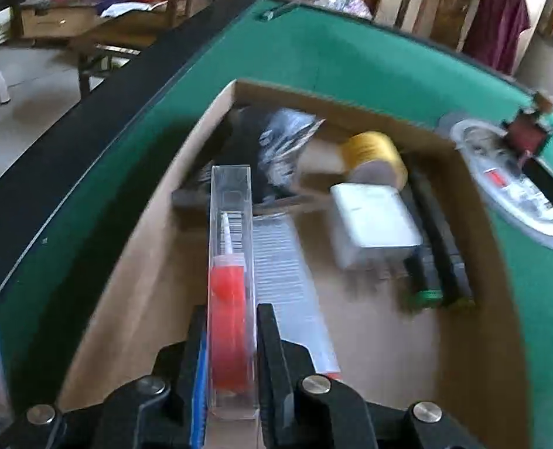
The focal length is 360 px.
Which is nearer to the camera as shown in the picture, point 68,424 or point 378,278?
point 68,424

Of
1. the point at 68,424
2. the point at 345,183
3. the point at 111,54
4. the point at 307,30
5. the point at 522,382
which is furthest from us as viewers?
the point at 111,54

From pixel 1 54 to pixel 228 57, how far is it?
2609 mm

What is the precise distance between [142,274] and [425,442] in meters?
0.144

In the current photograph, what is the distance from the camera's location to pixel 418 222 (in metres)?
0.233

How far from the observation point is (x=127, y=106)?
11.22 inches

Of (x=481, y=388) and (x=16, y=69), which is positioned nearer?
(x=481, y=388)

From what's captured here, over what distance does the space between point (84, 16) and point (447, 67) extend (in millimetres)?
2187

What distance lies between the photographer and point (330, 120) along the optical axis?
28.4cm

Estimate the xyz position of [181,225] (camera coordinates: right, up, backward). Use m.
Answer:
(-0.054, 0.000, -0.202)

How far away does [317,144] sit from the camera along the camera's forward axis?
285mm

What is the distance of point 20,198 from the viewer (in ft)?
0.657

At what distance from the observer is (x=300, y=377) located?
0.086 metres

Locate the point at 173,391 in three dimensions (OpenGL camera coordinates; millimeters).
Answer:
(-23, -39, -75)

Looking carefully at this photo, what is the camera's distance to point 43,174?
0.217 m

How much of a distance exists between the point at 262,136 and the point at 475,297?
0.566 feet

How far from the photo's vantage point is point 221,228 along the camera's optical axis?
0.134 meters

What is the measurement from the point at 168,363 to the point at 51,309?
0.380ft

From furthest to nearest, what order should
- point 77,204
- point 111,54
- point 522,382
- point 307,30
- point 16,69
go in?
point 16,69
point 111,54
point 307,30
point 77,204
point 522,382

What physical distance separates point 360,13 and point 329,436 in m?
2.100

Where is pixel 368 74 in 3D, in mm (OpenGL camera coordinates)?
(125, 195, -435)

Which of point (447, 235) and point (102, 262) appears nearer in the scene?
point (102, 262)

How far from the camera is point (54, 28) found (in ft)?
5.996
